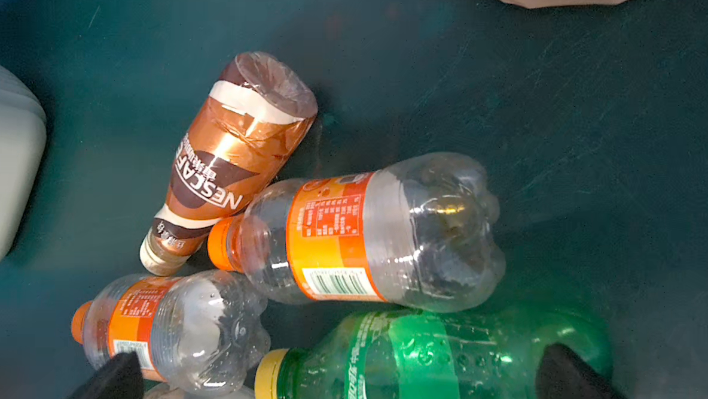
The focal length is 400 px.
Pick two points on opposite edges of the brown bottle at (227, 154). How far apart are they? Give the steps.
Actual size ≈ 16.4 cm
Endpoints: (148, 269), (288, 68)
Apparent size = √((288 − 148)² + (269 − 68)²) = 245 px
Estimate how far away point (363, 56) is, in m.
0.25
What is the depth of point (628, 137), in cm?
17.5
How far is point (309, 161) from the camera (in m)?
0.26
